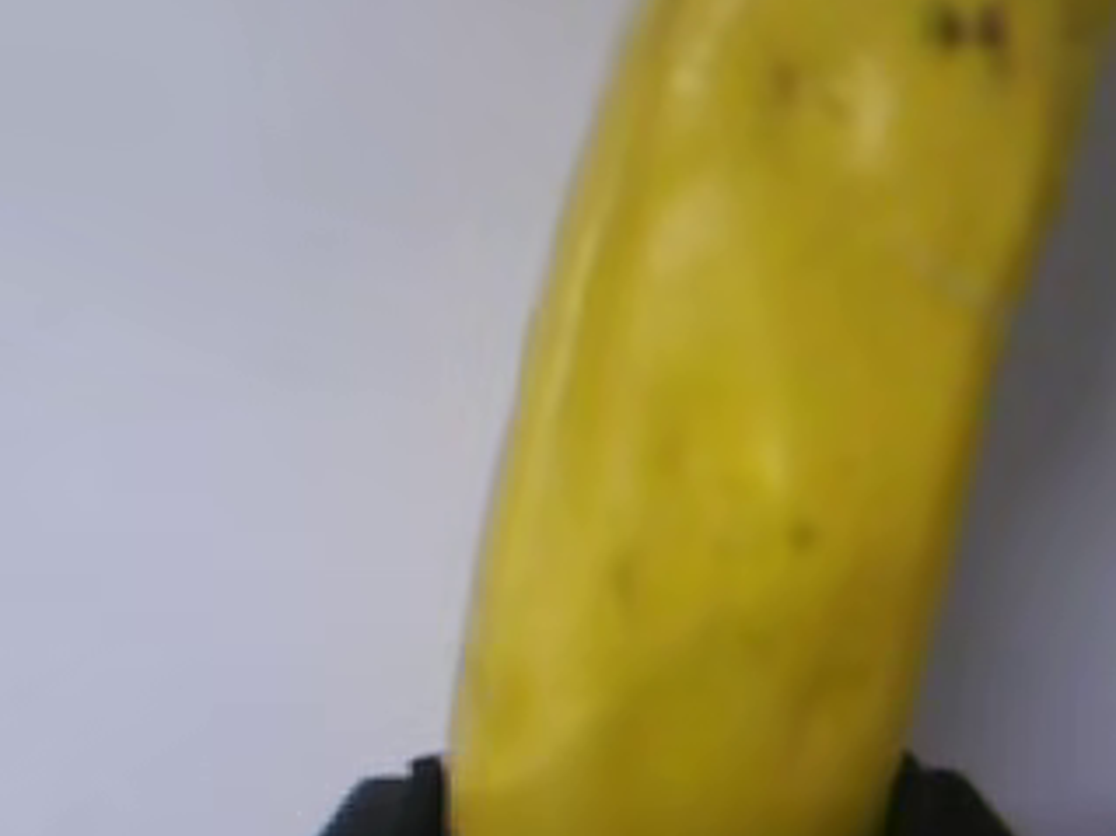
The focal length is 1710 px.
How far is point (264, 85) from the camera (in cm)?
14.6
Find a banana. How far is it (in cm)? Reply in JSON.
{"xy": [820, 176], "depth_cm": 10.4}
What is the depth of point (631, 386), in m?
0.105
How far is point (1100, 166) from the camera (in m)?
0.148
